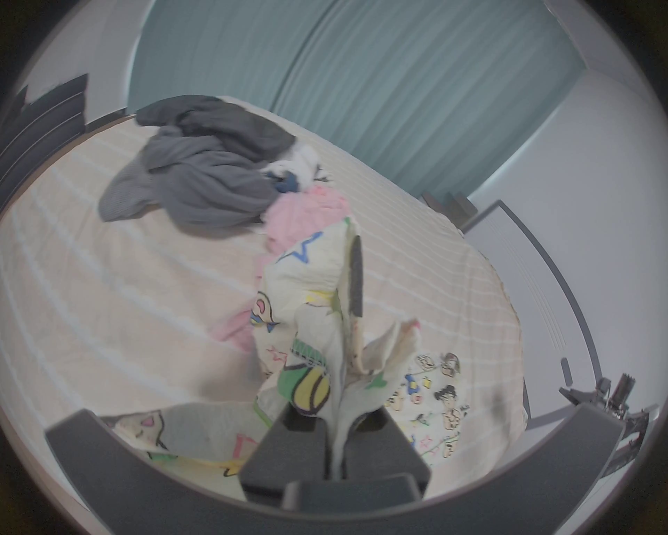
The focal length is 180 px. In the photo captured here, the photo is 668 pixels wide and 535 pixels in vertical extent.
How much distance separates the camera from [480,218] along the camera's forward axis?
119.5 cm

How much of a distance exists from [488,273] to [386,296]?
2.793ft

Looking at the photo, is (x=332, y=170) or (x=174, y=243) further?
(x=332, y=170)

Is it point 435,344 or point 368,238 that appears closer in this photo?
point 435,344

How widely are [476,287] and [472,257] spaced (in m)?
0.211

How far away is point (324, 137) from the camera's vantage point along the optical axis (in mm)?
1141

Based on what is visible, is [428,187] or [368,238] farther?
[428,187]

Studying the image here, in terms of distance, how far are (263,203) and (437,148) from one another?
58.54 inches

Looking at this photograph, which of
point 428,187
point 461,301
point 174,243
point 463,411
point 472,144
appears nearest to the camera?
point 174,243

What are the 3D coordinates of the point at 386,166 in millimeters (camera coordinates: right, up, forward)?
(414, 790, 1277)

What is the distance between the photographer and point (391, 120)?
3.294ft

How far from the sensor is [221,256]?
0.823 ft

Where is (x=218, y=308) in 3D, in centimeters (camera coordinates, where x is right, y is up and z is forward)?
(-15.1, -5.3, 20.9)

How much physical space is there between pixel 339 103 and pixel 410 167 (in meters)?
0.718

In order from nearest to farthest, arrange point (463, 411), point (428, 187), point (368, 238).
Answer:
point (463, 411) < point (368, 238) < point (428, 187)

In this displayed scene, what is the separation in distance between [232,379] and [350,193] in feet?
2.036

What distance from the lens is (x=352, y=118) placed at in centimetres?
102.3

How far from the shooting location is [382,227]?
1.942ft

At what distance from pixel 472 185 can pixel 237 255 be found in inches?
75.52

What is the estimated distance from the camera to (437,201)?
1511 millimetres

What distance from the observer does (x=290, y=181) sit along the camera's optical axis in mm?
279

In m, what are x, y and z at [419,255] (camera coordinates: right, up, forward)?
(0.316, 0.043, 0.623)

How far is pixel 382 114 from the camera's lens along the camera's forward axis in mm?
982
